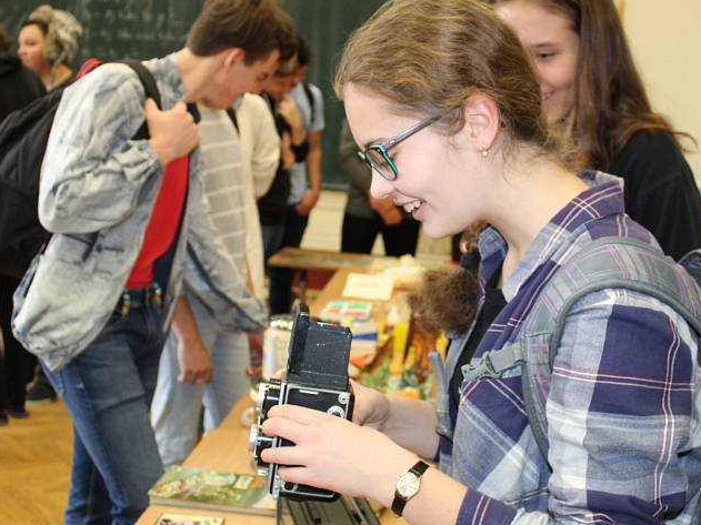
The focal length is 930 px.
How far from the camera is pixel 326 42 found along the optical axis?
6.07 metres

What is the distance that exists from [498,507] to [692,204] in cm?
81

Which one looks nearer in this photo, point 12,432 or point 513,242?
point 513,242

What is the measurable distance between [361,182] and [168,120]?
9.64ft

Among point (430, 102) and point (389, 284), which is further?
point (389, 284)

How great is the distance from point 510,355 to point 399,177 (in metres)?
0.23

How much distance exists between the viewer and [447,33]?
985 mm

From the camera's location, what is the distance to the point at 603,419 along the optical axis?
0.86 meters

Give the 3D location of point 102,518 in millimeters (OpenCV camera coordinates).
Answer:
(-568, 588, 2127)

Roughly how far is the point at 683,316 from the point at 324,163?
5.40m

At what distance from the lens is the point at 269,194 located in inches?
174

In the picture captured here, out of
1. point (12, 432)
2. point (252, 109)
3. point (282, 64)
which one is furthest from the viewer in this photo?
point (12, 432)

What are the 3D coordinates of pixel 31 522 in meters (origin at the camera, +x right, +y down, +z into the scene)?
(-1.06, 0.86, 3.08)

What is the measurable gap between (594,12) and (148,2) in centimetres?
492

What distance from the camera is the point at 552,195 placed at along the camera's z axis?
105cm

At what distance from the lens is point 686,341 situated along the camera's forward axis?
2.93ft

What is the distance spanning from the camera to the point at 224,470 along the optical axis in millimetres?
1852

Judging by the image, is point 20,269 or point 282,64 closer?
point 20,269

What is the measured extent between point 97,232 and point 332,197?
4.41m

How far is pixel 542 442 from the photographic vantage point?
93 centimetres

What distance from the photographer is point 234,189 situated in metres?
2.61

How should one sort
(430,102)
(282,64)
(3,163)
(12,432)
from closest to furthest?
(430,102), (3,163), (282,64), (12,432)

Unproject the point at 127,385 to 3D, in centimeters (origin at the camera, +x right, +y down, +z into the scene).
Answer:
(-48, 27, 200)
